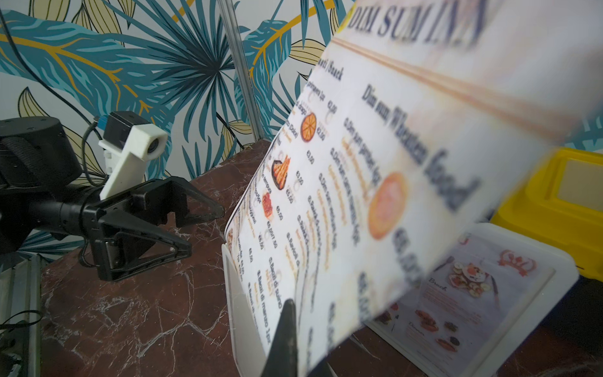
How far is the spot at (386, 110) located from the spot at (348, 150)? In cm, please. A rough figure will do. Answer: 2 cm
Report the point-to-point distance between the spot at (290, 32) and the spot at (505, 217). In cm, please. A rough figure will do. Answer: 60 cm
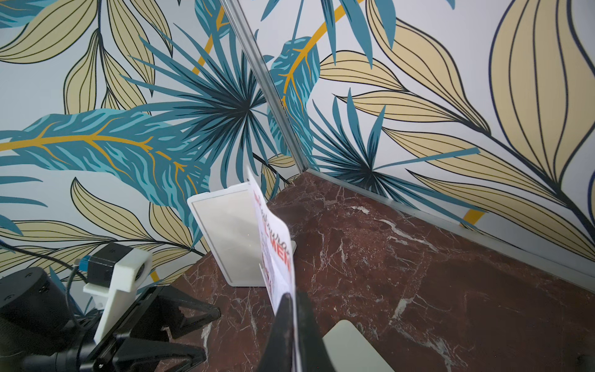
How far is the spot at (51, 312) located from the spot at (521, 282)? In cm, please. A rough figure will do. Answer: 57 cm
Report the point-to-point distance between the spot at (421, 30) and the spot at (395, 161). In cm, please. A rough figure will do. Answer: 22 cm
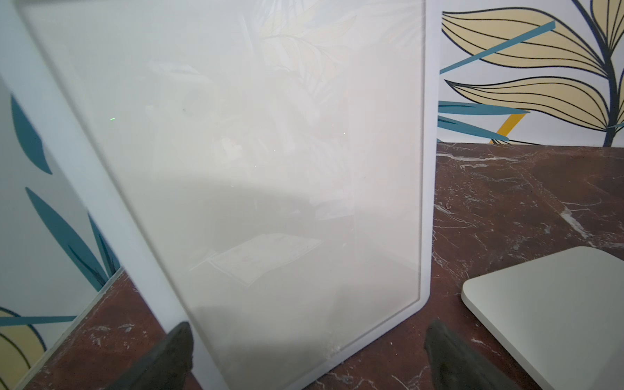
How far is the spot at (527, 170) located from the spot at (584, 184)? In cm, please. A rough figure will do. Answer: 6 cm
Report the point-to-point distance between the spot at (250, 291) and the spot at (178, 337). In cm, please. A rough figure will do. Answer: 4 cm
